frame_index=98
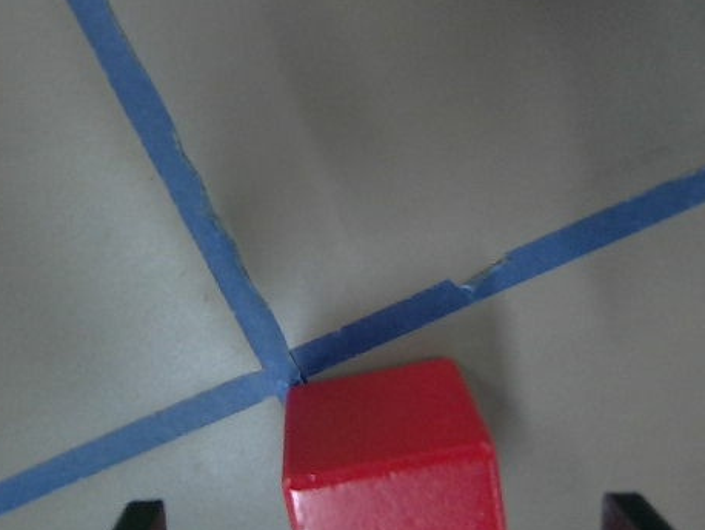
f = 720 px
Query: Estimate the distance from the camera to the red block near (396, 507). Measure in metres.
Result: Approximately 0.162 m.
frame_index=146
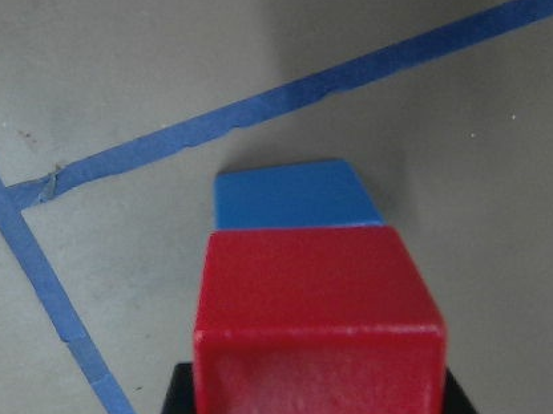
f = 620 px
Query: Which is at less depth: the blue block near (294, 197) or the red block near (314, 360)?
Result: The red block.
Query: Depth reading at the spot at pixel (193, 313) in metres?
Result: Approximately 0.242 m.
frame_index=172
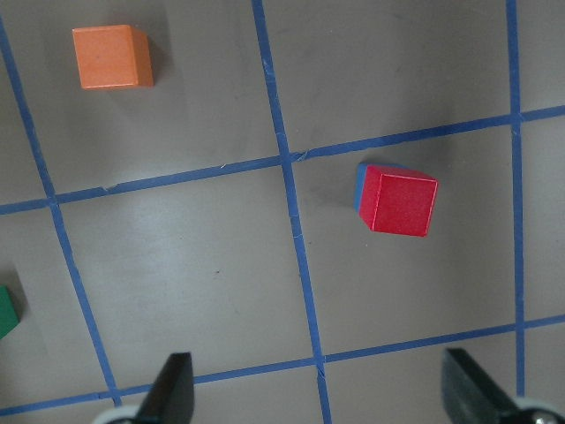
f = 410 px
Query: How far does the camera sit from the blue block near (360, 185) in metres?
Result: Around 0.400 m.
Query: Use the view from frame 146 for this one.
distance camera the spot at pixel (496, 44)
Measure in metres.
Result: Its depth is about 0.208 m.
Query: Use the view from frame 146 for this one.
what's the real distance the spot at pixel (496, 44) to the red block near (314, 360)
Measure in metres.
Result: roughly 0.139 m
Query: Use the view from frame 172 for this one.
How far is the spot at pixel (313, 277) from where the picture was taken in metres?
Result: Depth: 0.452 m.
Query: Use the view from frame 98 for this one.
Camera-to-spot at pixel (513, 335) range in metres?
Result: Estimated at 0.204 m.
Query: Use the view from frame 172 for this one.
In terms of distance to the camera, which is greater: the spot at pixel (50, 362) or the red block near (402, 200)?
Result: The spot at pixel (50, 362) is further.
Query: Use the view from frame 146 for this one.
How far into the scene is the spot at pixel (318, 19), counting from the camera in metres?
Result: Somewhere near 0.198 m.
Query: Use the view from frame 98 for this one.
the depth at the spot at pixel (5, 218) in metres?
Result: It's about 0.189 m away.
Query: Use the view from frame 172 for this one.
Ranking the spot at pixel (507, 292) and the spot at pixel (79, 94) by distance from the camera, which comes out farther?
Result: I'd go with the spot at pixel (507, 292).
